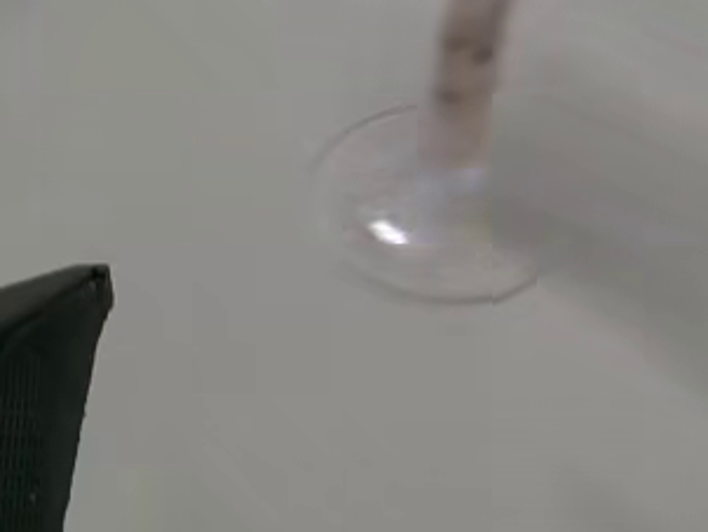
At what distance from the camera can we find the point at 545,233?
0.769 feet

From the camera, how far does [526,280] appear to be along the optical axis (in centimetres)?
22.5

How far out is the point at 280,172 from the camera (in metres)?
0.24

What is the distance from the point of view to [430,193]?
24.0 centimetres
